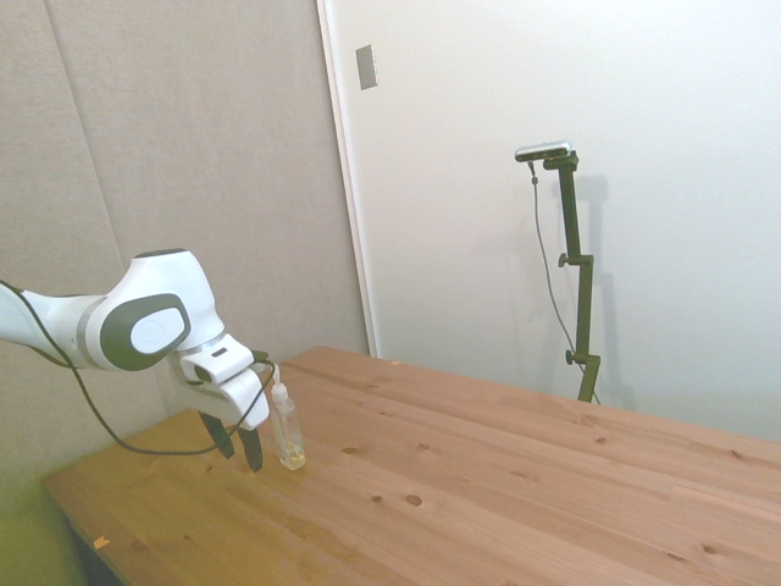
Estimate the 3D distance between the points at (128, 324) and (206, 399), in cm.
19.5
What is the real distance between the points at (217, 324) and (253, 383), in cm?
9.9
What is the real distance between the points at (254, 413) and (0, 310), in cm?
31.0
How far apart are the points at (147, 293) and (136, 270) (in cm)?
4.0
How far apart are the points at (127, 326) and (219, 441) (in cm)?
29.3
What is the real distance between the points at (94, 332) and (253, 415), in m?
0.217
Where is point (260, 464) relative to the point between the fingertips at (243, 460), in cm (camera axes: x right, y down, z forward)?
3.5, -0.6, -3.2
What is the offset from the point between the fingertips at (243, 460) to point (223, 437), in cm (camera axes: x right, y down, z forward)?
-3.6, -3.1, 1.7
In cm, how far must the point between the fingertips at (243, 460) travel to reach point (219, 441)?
5.1
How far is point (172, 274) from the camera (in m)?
0.620
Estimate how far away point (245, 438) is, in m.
0.692
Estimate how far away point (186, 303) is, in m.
0.632
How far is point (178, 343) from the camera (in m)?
0.609
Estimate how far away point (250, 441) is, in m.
0.701
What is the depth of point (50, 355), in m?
0.606
